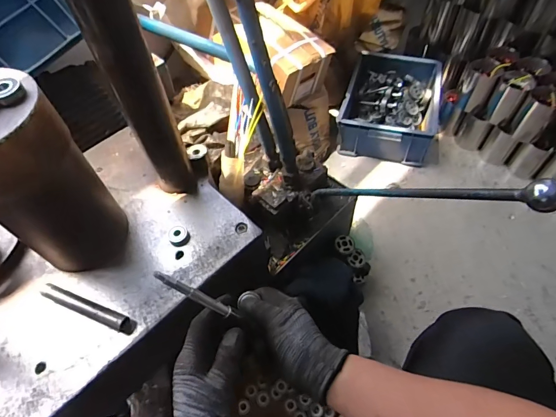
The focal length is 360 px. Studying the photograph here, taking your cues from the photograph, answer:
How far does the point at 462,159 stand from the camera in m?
1.158

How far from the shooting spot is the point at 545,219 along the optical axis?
98.3 centimetres

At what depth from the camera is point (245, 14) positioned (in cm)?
46.6

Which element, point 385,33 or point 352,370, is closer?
point 352,370

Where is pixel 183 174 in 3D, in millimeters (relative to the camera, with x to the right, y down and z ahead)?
(-157, -56, 589)

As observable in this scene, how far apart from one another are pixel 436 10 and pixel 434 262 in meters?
0.841

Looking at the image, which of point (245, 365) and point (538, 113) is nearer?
point (245, 365)

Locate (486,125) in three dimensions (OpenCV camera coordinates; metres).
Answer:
(0.631, -0.252, 1.084)

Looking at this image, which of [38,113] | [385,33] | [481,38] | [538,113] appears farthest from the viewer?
[385,33]

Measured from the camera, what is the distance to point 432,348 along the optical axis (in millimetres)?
489

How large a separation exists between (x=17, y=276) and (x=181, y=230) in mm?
249

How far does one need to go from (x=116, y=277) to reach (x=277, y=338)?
0.899 feet

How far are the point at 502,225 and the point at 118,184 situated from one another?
3.145 ft

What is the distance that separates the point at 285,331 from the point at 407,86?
41.15 inches

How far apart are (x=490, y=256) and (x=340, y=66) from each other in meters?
0.756

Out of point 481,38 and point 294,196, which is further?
point 481,38

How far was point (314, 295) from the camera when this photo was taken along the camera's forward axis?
2.167ft

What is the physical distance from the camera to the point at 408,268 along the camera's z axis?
970 millimetres

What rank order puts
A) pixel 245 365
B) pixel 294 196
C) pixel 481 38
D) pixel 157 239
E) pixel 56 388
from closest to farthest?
1. pixel 56 388
2. pixel 157 239
3. pixel 294 196
4. pixel 245 365
5. pixel 481 38

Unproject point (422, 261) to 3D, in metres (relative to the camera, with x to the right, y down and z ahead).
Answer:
(0.392, 0.145, 0.970)

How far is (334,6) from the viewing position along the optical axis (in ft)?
3.375

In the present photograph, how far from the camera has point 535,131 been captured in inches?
38.93

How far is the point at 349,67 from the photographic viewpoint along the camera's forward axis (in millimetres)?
1241
